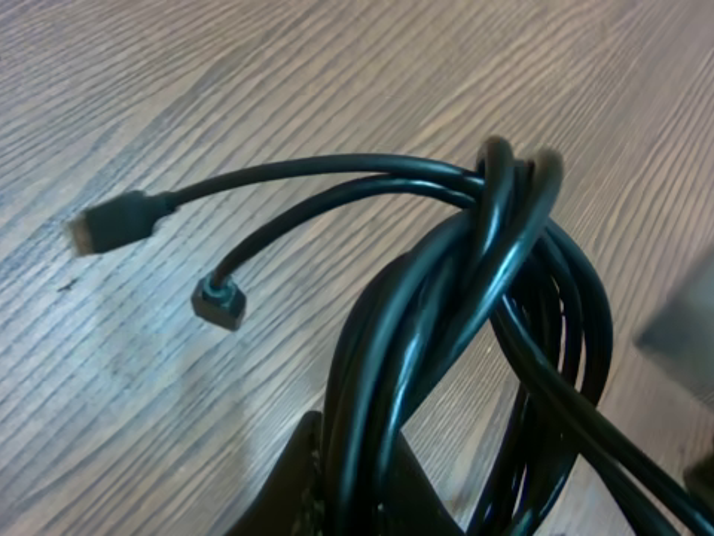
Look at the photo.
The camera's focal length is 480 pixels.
Operator: depth from camera for the surface at <433, 222>
Answer in millimeters.
Robot: 339mm.
Operator: Determine the distance from the surface at <539, 116> to the surface at <292, 506>. Answer in millimeters.
Robot: I'd say 418mm.
Operator: I wonder if the surface at <290, 355> is further away from the camera than the surface at <539, 116>.
Robot: Nope.
Operator: Please estimate how far the surface at <561, 100> lies from the surface at <219, 207>. Answer in millimeters.
Robot: Around 320mm.
Operator: What distance is the surface at <292, 506> from the camera at (millimeters)?
Robot: Around 60mm.
Operator: Range to the surface at <561, 100> (millimeters)?
Robot: It's about 427mm away.
Operator: How far does the camera sit from the surface at <0, 393> (millimeters)?
Robot: It's about 222mm away.
